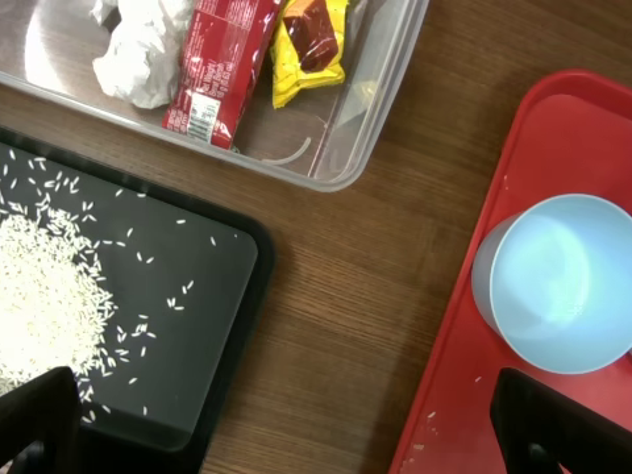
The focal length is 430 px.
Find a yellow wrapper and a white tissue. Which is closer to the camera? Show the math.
Yellow wrapper: at (292, 79), depth ≈ 27.8 cm
White tissue: at (137, 70), depth ≈ 24.0 cm
Compare the depths: 24.0 < 27.8
Closer to the camera: white tissue
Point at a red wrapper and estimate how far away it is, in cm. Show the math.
Pixel: (231, 30)
Endpoints: (184, 51), (257, 75)
Span in the image = sqrt((257 - 184)^2 + (75 - 51)^2) = 77 px
Actual span ≈ 4.5 cm
Depth = focal length * actual span / span in the image = 430 * 4.5 / 77 = 25.1 cm
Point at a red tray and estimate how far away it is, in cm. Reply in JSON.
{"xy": [599, 142], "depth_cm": 32.8}
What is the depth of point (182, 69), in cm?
26.0
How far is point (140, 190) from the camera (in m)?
0.29
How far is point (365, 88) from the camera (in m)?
0.25
